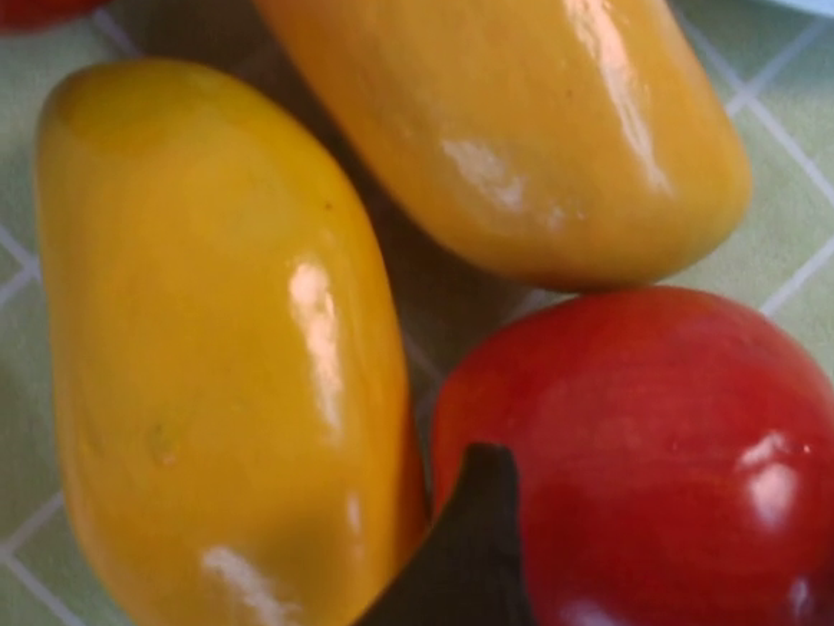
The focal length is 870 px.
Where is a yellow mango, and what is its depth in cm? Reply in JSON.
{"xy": [240, 460], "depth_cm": 14.6}
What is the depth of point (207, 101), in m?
0.15
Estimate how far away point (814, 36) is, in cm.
20.5
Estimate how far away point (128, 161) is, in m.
0.15
